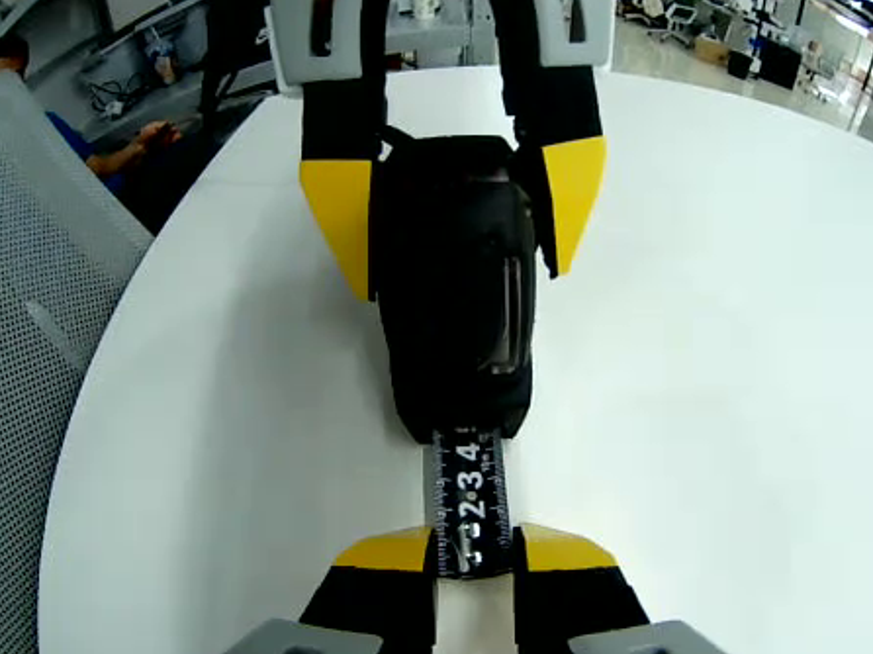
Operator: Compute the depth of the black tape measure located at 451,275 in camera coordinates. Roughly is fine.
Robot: 11 cm
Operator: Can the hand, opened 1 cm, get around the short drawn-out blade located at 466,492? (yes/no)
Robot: no
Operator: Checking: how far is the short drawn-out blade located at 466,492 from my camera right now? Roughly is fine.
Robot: 13 cm
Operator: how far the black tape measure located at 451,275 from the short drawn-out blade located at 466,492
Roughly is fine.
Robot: 7 cm
